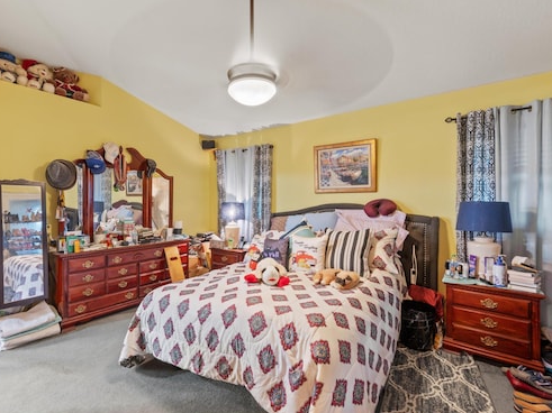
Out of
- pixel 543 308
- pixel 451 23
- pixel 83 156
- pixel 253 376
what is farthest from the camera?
pixel 83 156

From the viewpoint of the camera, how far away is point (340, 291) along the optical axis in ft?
7.17

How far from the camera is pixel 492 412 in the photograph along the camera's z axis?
6.31 feet

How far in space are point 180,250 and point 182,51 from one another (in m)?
2.49

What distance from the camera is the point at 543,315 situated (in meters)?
2.64

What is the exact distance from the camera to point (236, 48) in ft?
7.84

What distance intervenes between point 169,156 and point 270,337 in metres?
3.33

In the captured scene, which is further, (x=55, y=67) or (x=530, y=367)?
(x=55, y=67)

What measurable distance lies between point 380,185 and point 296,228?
3.55 feet

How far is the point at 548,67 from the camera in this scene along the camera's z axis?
2.57m

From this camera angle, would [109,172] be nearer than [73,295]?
No

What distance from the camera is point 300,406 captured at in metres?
1.49

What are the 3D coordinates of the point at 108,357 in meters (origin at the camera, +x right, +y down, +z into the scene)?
(-1.42, 1.27, 2.34)

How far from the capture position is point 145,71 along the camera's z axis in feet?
9.65

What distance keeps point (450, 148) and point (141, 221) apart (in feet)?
12.2

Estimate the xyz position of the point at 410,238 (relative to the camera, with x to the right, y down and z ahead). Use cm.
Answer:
(138, 33, 314)

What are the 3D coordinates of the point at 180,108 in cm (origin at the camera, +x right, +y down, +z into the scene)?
(-131, -133, 379)

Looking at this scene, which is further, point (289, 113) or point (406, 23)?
point (289, 113)

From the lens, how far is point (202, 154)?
4789 millimetres

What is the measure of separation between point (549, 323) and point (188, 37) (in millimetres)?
3818

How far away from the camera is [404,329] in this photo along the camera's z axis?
106 inches

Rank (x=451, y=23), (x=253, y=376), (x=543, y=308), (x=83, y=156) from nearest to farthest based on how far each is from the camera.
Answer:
(x=253, y=376) → (x=451, y=23) → (x=543, y=308) → (x=83, y=156)

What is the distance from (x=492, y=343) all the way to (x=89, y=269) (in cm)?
376
